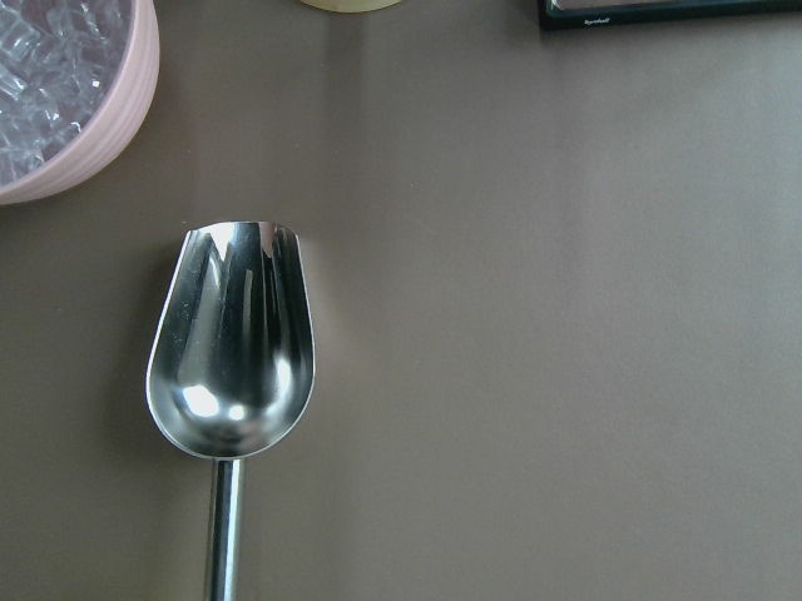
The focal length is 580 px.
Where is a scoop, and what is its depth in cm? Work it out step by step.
Location: (232, 356)
Edges: (147, 387), (294, 425)
Size in pixels = √((294 − 147)² + (425 − 387)²) = 152 px
Actual size ≈ 8.8 cm
Distance from the camera = focal length × actual size / size in pixels = 580 × 8.8 / 152 = 33.6 cm
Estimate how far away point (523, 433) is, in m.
0.364
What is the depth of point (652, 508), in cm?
35.9
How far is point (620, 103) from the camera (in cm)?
37.2
